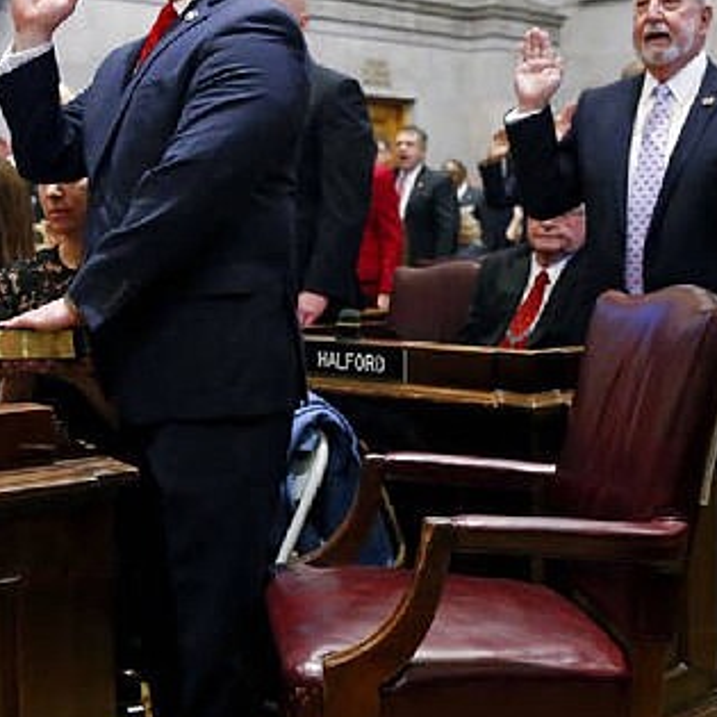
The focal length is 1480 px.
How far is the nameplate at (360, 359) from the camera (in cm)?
321.3
